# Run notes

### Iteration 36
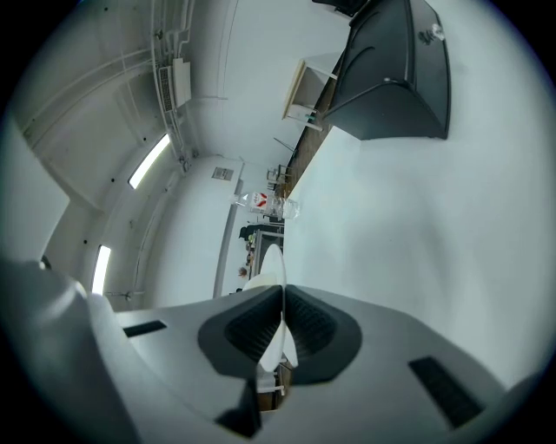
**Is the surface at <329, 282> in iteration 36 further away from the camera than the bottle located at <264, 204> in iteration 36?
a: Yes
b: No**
b


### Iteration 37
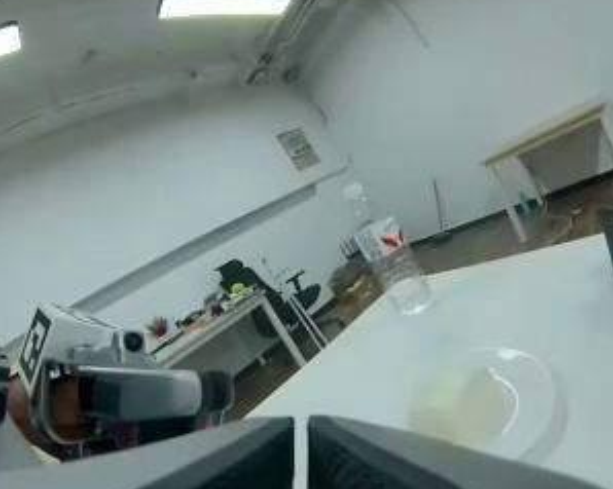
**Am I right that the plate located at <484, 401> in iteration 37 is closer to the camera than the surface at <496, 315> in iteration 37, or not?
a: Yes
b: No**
a

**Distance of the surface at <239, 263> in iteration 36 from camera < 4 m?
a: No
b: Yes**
b

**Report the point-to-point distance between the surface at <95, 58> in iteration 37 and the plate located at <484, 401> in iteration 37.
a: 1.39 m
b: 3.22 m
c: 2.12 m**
b

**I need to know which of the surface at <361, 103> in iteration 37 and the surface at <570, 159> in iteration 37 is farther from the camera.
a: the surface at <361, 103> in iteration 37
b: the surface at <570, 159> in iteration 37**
a

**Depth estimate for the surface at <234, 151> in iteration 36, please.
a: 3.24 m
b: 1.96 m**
a

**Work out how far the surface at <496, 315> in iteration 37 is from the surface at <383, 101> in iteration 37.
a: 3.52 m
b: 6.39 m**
a

